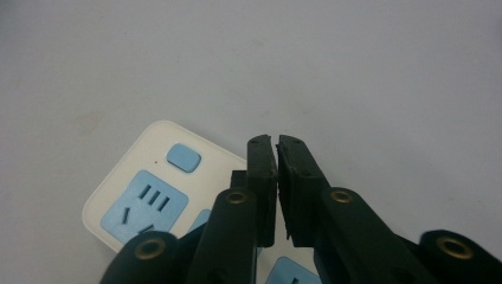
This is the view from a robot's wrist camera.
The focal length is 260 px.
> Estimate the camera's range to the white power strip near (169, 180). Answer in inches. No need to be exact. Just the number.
5
